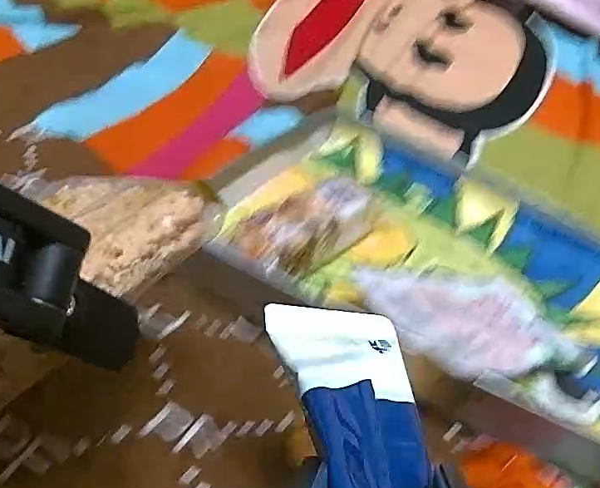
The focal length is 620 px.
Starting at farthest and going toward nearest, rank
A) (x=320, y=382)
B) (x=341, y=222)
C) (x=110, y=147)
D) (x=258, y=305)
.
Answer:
1. (x=110, y=147)
2. (x=341, y=222)
3. (x=258, y=305)
4. (x=320, y=382)

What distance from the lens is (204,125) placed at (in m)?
0.480

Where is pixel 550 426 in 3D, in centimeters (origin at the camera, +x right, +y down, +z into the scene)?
(12.2, 8.8, 27.6)

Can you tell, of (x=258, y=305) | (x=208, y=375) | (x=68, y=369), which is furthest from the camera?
(x=258, y=305)

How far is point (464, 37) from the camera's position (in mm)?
609

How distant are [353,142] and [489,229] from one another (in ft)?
0.450

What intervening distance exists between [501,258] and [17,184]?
1.138 ft

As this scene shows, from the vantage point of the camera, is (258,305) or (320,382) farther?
(258,305)

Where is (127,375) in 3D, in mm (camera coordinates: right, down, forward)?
(-77, 56, 262)

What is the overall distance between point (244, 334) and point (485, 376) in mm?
129

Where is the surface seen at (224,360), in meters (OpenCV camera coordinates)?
(-0.038, 0.057, 0.304)

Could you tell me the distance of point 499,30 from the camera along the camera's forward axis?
2.035 ft

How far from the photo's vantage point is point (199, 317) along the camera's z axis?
32.3 centimetres

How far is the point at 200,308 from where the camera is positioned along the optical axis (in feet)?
1.089

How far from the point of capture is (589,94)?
569mm

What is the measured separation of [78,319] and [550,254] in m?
0.429

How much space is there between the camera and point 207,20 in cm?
57.7

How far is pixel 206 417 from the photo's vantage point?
0.262m

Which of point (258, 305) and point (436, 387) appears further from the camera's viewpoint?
point (258, 305)

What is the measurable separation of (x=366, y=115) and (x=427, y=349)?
11.99 inches

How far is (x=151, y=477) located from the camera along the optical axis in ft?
0.719

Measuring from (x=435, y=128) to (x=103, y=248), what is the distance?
428 mm

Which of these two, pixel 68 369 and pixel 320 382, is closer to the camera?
pixel 320 382
